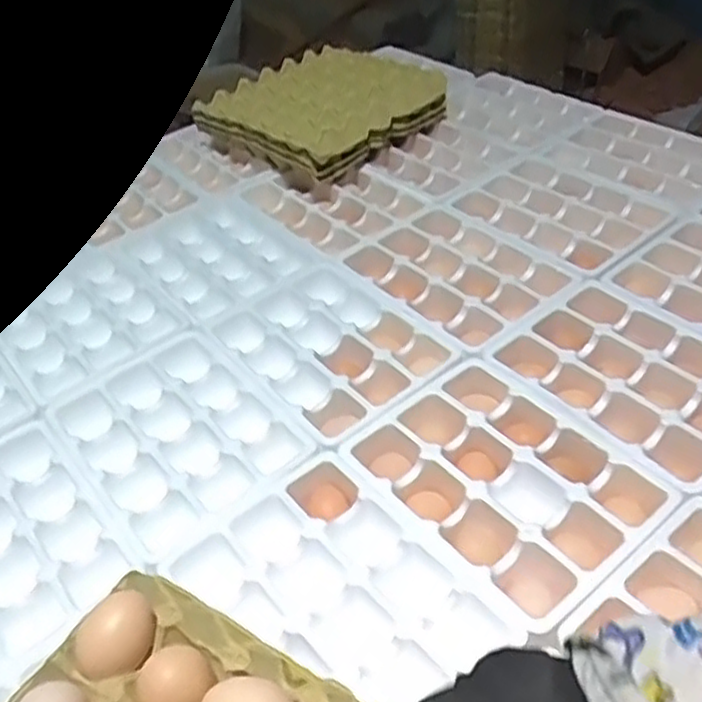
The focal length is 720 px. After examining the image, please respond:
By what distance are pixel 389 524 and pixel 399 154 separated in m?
0.70

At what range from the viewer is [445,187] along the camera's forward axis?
3.388ft

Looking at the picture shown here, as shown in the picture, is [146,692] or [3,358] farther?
[3,358]

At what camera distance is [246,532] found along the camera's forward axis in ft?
1.99

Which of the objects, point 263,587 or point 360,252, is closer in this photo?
point 263,587

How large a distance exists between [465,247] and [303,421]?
355 mm

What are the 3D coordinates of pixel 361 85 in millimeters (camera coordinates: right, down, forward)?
(17, -427, 1153)

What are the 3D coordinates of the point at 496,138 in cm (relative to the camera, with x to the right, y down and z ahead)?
(23.0, -33.5, 113.3)

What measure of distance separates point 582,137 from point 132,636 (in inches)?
38.41

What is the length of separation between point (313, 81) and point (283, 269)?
1.460 ft

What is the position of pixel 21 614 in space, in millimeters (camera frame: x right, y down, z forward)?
(-264, 211, 575)

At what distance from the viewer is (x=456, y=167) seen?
3.497 feet

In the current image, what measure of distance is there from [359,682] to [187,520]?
20.9cm

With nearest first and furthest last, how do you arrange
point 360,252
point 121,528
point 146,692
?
1. point 146,692
2. point 121,528
3. point 360,252

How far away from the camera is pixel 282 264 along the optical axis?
0.91 metres

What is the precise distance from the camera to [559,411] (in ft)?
2.21

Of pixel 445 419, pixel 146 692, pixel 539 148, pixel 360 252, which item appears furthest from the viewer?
pixel 539 148

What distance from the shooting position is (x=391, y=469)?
68.1 cm

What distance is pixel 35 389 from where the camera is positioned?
773 millimetres

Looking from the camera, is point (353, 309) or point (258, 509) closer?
point (258, 509)

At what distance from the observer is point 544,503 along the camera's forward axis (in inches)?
24.15

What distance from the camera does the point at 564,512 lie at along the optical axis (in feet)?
1.96

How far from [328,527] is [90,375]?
13.73 inches
